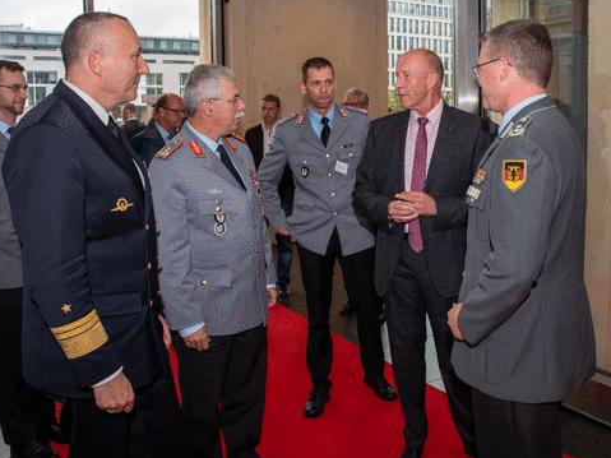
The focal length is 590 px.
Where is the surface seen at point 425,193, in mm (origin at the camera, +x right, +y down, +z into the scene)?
(482, -144, 2413)

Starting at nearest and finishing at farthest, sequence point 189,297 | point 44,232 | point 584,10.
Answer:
1. point 44,232
2. point 189,297
3. point 584,10

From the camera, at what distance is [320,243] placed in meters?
3.07

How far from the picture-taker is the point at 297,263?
21.8ft

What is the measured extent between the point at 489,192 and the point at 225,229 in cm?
97

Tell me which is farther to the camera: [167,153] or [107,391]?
[167,153]

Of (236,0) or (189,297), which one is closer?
(189,297)

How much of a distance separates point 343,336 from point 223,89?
2.47 meters

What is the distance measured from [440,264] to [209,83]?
44.8 inches

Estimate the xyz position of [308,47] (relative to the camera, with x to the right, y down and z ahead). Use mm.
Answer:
(30, -2359, 7754)

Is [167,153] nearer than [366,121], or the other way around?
[167,153]

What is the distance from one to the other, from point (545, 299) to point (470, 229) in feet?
0.96

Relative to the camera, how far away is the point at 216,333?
7.21 ft

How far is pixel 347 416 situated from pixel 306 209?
1.08 meters

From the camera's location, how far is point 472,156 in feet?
7.86

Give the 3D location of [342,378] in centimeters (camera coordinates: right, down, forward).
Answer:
(21, 87, 345)

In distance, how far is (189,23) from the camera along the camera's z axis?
726 cm

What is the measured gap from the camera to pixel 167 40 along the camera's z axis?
7.03 meters

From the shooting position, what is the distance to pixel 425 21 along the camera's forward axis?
7.80 m

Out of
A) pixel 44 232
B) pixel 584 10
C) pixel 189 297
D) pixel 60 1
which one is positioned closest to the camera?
pixel 44 232

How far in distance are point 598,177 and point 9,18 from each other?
234 inches

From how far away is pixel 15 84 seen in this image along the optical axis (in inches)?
104

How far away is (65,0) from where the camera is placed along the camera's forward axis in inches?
249
